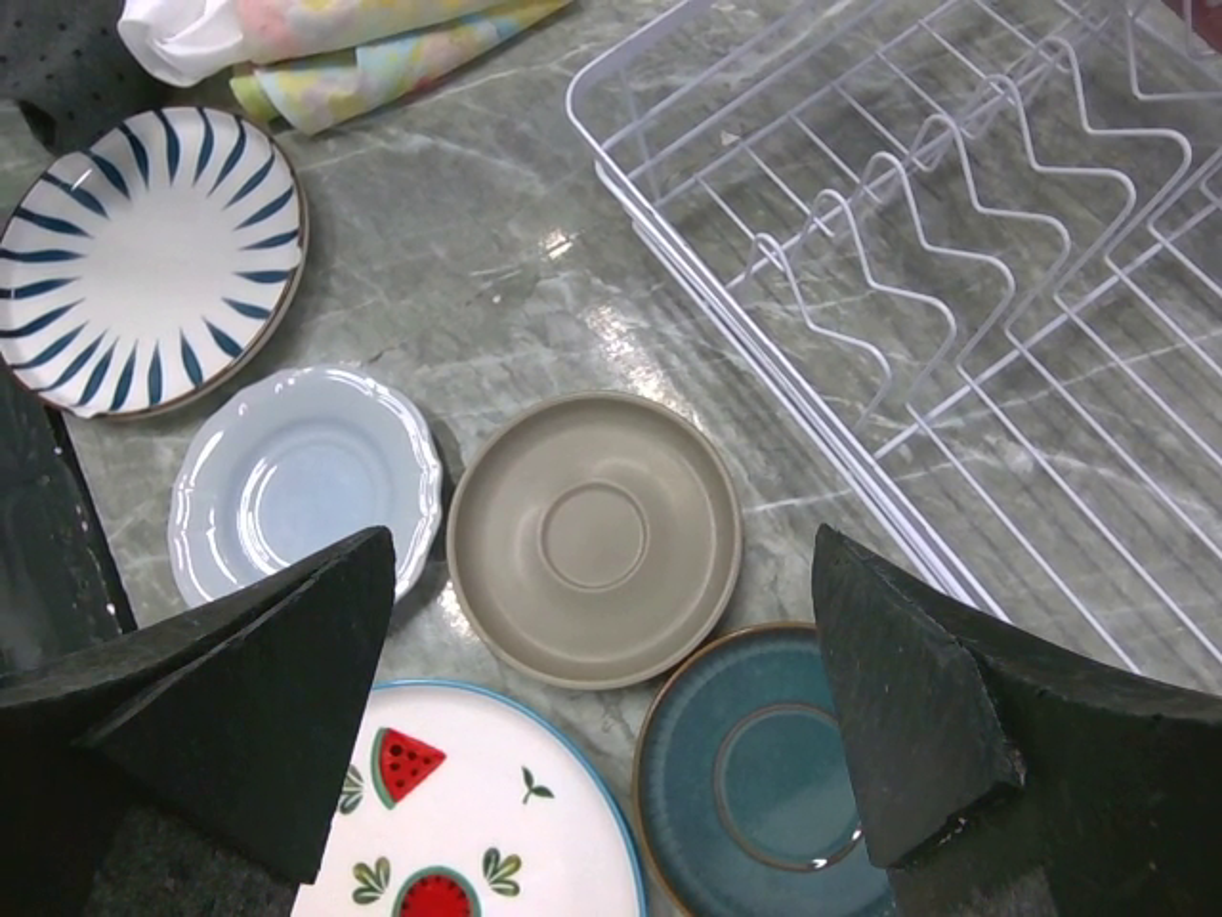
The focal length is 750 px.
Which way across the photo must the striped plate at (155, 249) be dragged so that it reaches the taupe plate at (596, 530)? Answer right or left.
right
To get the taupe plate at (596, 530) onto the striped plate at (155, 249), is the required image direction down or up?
up
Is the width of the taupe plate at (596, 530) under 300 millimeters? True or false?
true
